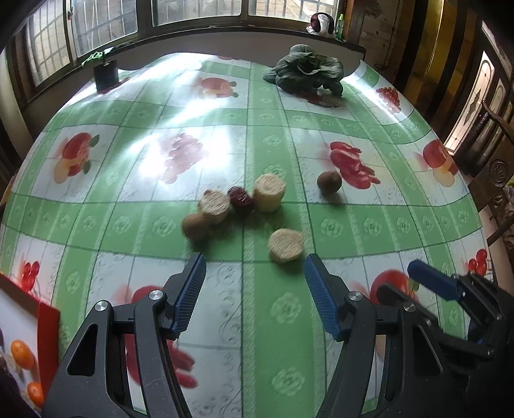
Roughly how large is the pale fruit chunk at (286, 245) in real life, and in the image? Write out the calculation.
True size: about 2.8 cm
Opposite edges: (268, 245), (303, 245)
Size in pixels = 303 - 268 = 35 px
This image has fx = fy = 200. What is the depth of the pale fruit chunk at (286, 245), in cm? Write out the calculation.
Depth = focal length * true size / size in pixels = 200 * 2.8 / 35 = 16.0 cm
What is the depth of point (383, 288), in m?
0.110
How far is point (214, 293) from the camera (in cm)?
13.8
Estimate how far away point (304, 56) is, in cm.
32.1
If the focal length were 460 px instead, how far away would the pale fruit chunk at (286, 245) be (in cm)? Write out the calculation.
Depth = focal length * true size / size in pixels = 460 * 2.8 / 35 = 36.8 cm
